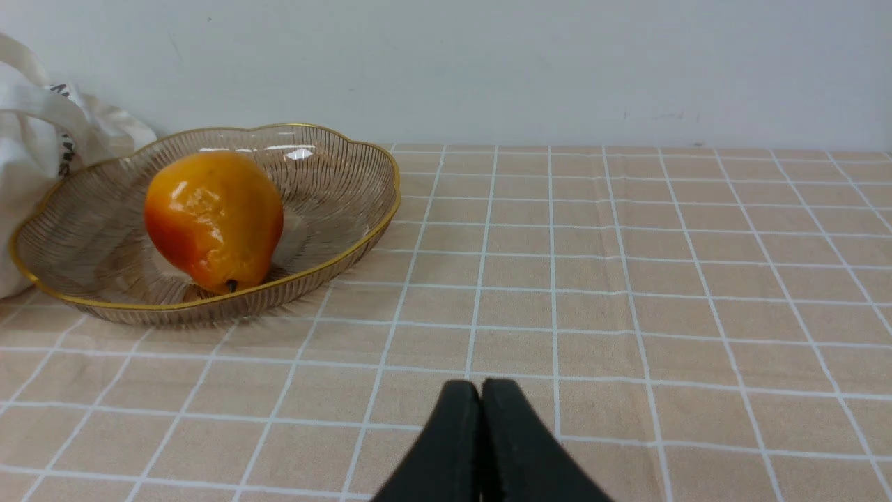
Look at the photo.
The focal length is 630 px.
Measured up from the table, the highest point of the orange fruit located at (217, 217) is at 8.1cm.
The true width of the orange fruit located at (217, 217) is 8.4cm.
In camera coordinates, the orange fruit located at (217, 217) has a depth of 36.3cm.
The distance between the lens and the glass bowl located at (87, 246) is 42.7cm.
